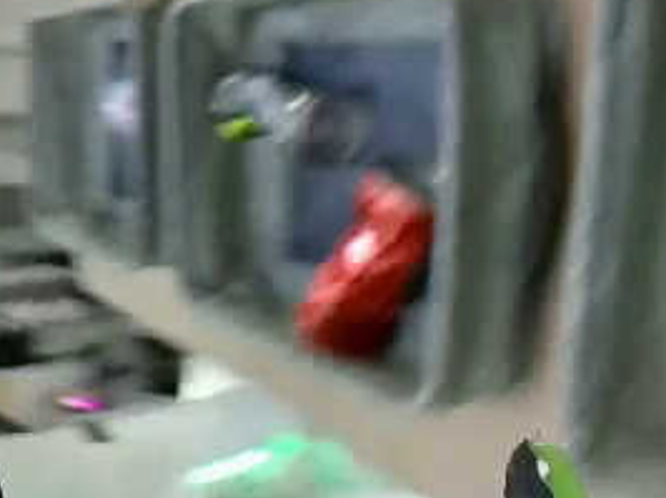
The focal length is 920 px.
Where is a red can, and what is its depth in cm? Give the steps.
Pixel: (361, 269)
Endpoints: (331, 253), (416, 295)
Size in the image = sqrt((416 - 331)^2 + (295 - 253)^2) = 95 px
Physical size: about 5.6 cm
Depth = focal length * physical size / size in the image = 920 * 5.6 / 95 = 54.2 cm
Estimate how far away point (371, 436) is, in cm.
60.0
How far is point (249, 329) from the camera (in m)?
0.589
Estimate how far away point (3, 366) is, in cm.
250.2
